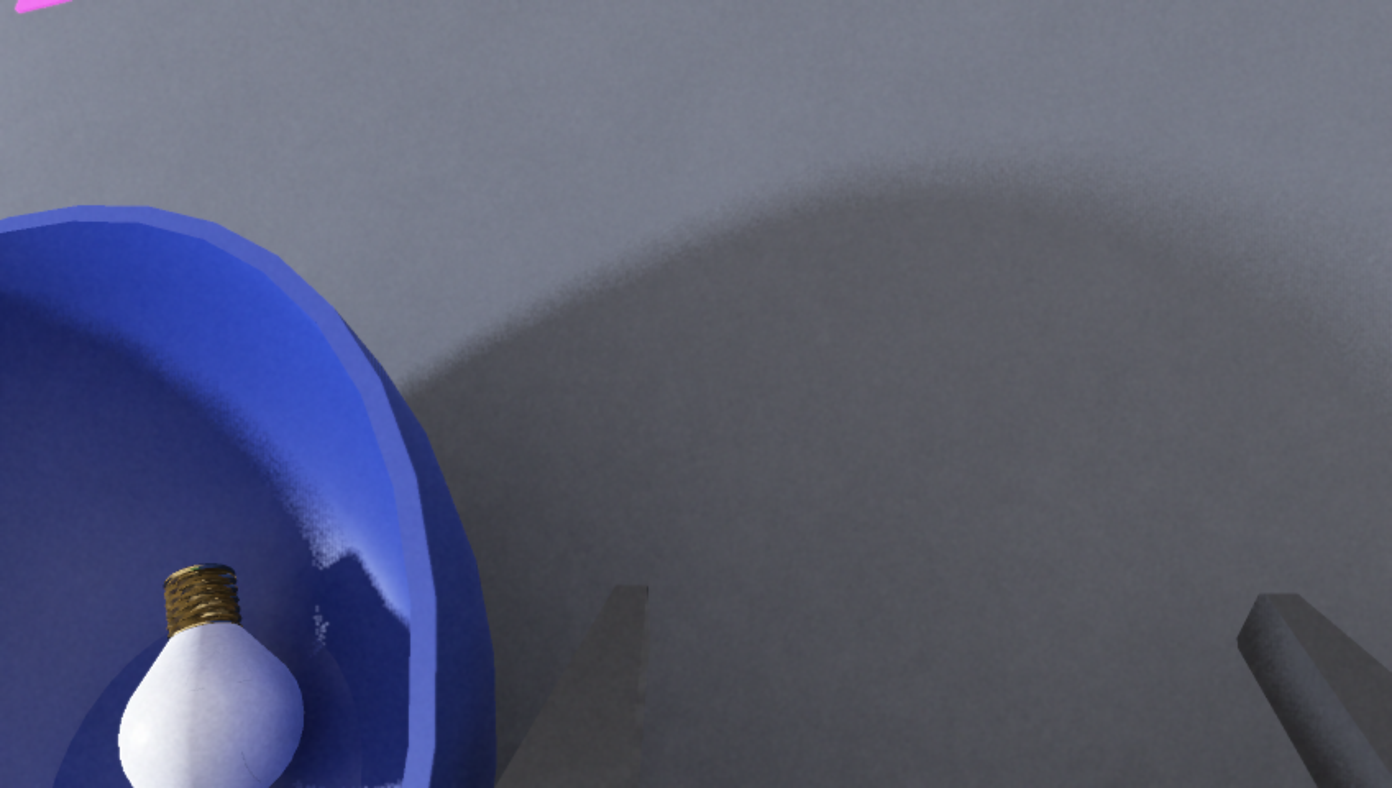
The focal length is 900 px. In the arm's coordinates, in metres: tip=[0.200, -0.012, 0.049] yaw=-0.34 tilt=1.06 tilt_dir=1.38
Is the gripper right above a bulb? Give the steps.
Bulb: at (210, 696)
Spot straight below the gripper: (953, 650)
Gap right in the picture ≈ -0.114 m
Gap up in the picture ≈ -0.008 m
Picture right, in the arm's axes = (cos(yaw), sin(yaw)) = (cos(-0.34), sin(-0.34)) = (0.943, -0.333)
Picture up, in the arm's axes = (-sin(yaw), cos(yaw)) = (0.333, 0.943)
Move = gap right × picture right + gap up × picture up = -0.114 × (0.943, -0.333) + (-0.008) × (0.333, 0.943) = (-0.110, 0.030) m
Target = tip + move = (0.200, -0.012) + (-0.110, 0.030) = (0.090, 0.018) m
Distance to move = √((-0.110)² + 0.030²) = 0.114 m
Lined up (within 0.02 m)? 0.114 ≥ 0.02, so no
